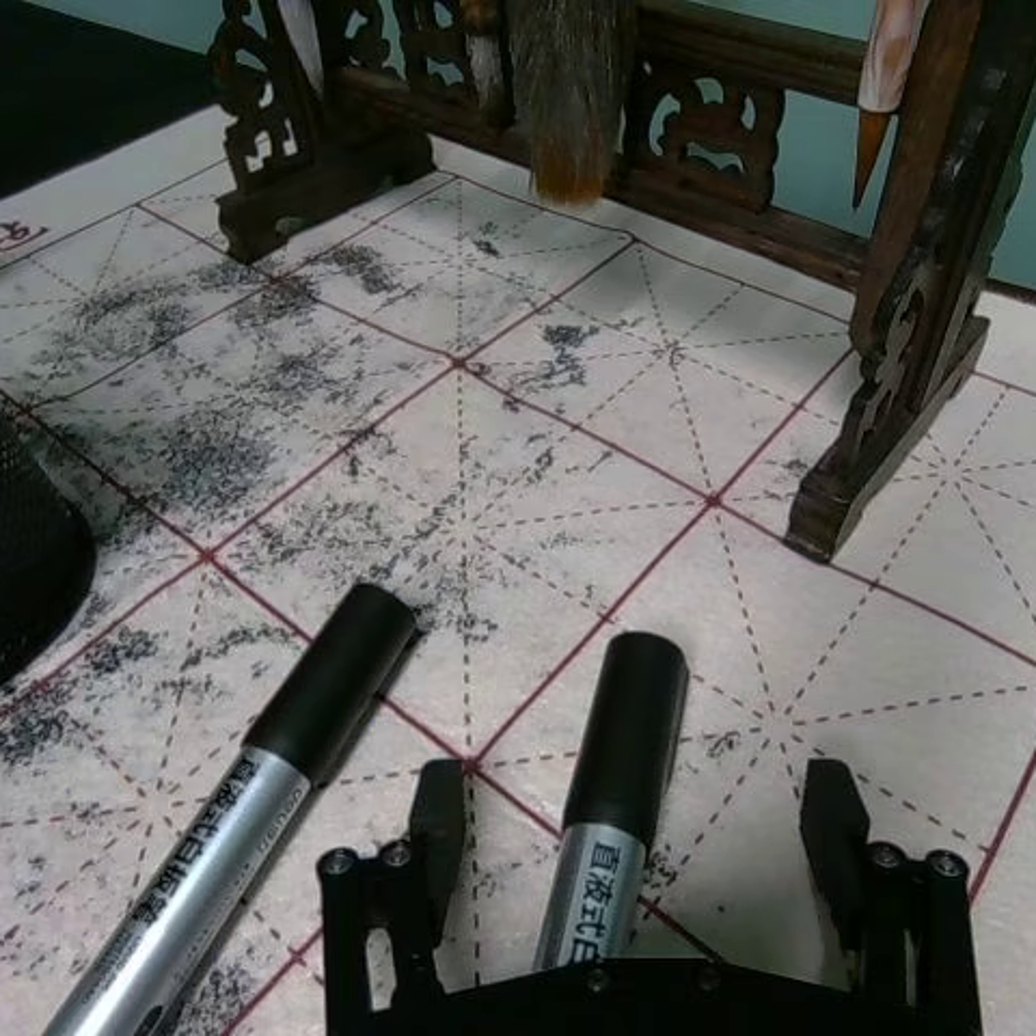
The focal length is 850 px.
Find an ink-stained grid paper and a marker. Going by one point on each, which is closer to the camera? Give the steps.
Ink-stained grid paper: pixel (544, 421), depth: about 26.8 cm
Marker: pixel (305, 732), depth: about 18.3 cm
Comparison: 18.3 < 26.8
Closer to the camera: marker
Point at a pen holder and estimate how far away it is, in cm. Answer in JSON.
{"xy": [3, 555], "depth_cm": 20.3}
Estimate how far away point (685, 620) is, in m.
0.22
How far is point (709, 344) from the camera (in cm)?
29.3
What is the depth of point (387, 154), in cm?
36.0
